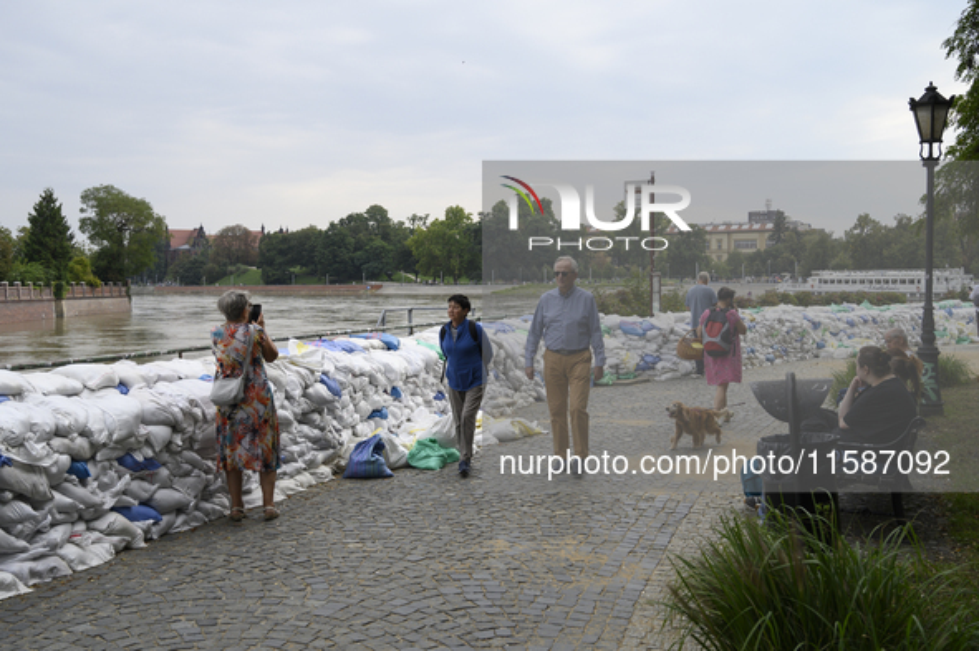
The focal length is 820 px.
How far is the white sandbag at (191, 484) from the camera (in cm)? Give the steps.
Endpoints: (174, 478), (201, 492)
True size ≈ 20.4 cm
Apparent size = √((201 - 174)² + (492 - 478)²) = 30 px
Depth = focal length · true size / apparent size = 820 · 20.4 / 30 = 557.6 cm
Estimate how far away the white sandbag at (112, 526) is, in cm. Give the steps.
Endpoints: (88, 524), (143, 539)
True size ≈ 33.6 cm
Apparent size = √((143 - 88)² + (539 - 524)²) = 57 px
Depth = focal length · true size / apparent size = 820 · 33.6 / 57 = 483.4 cm
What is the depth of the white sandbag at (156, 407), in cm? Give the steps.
Endpoints: (130, 392), (183, 425)
True size ≈ 40.8 cm
Apparent size = √((183 - 130)² + (425 - 392)²) = 62 px
Depth = focal length · true size / apparent size = 820 · 40.8 / 62 = 539.6 cm
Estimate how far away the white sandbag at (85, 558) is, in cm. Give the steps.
Endpoints: (56, 553), (114, 554)
True size ≈ 31.8 cm
Apparent size = √((114 - 56)² + (554 - 553)²) = 58 px
Depth = focal length · true size / apparent size = 820 · 31.8 / 58 = 449.6 cm
